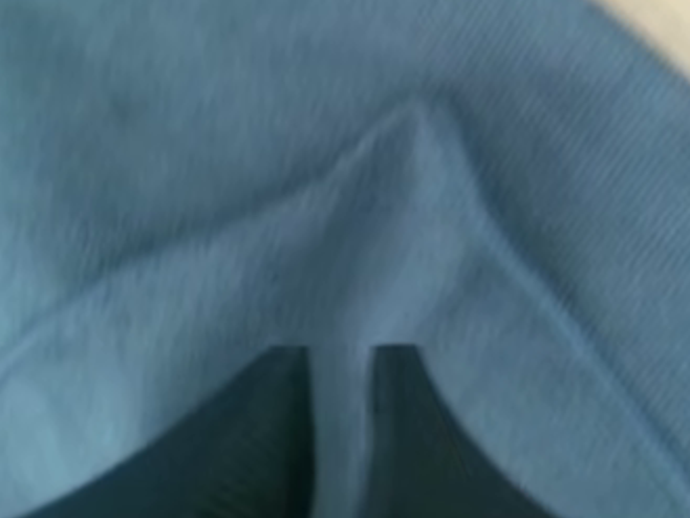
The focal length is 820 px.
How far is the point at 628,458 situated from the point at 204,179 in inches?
5.13

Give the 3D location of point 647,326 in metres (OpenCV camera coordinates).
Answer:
(0.074, 0.016, 0.196)

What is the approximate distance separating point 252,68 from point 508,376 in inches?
4.12

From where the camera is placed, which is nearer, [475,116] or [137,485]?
[137,485]

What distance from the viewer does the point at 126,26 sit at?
227 mm

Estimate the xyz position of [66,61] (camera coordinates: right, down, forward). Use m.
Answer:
(-0.077, -0.055, 0.230)

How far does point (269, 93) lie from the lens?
0.217 m

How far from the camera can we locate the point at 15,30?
0.229 meters

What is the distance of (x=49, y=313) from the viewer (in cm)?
23.9

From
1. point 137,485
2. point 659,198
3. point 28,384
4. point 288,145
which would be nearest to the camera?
point 137,485

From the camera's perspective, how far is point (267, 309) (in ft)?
0.720

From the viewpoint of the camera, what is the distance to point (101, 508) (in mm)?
78

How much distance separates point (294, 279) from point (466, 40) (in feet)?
0.250

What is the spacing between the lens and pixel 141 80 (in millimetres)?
227

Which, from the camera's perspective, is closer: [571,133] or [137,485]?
[137,485]

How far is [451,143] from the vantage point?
203mm

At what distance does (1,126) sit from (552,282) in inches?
6.24

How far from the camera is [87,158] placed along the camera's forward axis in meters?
0.231

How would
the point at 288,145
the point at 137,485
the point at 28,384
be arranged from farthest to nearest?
1. the point at 28,384
2. the point at 288,145
3. the point at 137,485

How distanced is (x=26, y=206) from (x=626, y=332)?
0.167m

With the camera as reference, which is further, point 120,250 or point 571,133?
point 120,250

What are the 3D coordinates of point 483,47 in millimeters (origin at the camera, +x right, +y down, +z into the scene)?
(35, -53, 199)
